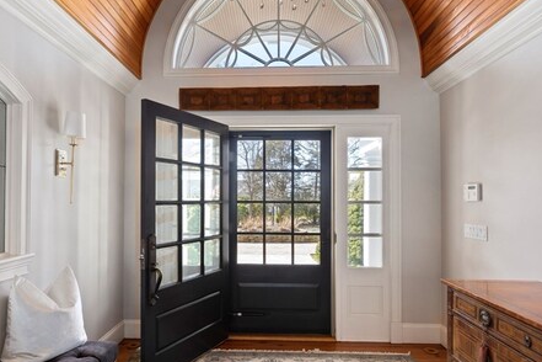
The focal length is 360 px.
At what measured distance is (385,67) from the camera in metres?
3.48

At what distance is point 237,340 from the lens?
3.33m

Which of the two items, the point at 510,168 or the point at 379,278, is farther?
the point at 379,278

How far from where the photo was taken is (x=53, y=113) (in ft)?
7.58

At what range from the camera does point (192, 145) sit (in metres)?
3.00

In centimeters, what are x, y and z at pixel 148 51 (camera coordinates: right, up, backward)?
(-117, 123, -346)

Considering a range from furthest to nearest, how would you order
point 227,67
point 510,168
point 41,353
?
point 227,67, point 510,168, point 41,353

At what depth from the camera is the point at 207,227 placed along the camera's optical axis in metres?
3.12

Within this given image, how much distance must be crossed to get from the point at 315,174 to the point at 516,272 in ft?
5.83

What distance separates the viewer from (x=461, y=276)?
3.04m

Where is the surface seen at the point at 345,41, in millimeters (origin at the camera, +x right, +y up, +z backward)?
(711, 1333, -3604)

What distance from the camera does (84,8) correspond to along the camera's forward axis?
7.82ft

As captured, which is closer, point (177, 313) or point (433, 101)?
point (177, 313)

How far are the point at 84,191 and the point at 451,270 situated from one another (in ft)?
10.1

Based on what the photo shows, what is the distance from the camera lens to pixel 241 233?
140 inches

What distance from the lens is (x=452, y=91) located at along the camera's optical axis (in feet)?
10.6

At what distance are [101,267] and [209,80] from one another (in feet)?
6.30

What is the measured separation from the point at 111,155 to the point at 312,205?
6.25 feet

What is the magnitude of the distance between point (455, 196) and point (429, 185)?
0.89ft

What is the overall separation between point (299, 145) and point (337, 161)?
0.41 meters

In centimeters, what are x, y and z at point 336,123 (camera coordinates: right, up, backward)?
(59, 52, -343)

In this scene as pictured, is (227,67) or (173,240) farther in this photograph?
(227,67)

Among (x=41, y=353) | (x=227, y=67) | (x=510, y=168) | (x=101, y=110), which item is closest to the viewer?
(x=41, y=353)
